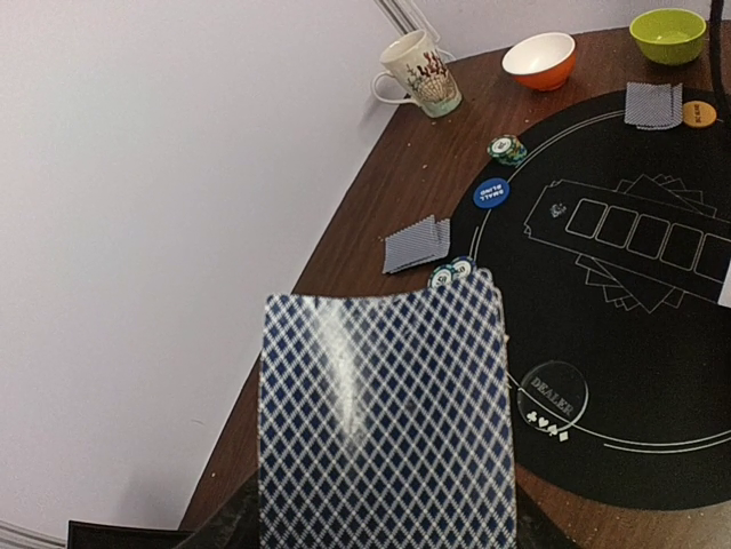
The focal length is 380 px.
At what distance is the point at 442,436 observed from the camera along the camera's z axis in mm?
75

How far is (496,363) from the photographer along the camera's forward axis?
0.078 meters

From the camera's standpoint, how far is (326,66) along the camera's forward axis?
62.7cm

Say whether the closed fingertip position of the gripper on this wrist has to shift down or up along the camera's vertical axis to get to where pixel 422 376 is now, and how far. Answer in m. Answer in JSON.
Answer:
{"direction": "up", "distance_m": 0.033}

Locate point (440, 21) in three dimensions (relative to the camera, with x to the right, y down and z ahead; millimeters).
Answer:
(138, -573, 691)

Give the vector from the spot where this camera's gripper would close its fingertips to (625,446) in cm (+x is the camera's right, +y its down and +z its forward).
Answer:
(19.0, 7.1, 14.1)

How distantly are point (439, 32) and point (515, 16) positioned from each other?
7.66 inches

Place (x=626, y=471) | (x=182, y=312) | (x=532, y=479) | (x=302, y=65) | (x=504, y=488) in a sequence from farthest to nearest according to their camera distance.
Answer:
(x=302, y=65) → (x=182, y=312) → (x=532, y=479) → (x=626, y=471) → (x=504, y=488)

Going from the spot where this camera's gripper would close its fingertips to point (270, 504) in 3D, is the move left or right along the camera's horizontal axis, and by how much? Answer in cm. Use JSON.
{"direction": "left", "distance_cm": 2.4}

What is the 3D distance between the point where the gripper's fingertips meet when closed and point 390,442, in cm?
2.6

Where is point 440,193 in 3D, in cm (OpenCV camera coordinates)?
(8.8, -12.7, 51.7)

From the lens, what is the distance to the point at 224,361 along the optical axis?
22.45 inches

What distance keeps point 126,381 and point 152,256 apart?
187mm

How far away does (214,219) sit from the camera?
538mm

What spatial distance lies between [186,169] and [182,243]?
10.8 cm

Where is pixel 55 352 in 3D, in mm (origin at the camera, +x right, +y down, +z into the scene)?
(-440, 92, 394)

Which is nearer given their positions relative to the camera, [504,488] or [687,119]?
[504,488]

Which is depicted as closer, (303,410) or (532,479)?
(303,410)

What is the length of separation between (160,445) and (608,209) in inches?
27.02

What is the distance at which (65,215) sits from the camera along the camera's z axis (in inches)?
15.35

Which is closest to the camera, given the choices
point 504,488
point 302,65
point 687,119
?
point 504,488

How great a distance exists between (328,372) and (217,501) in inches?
21.63

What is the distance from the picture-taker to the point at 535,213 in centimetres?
39.9

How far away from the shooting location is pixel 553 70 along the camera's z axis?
16.95 inches

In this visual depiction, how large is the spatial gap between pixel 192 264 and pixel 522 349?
0.458 m

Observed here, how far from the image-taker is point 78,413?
16.43 inches
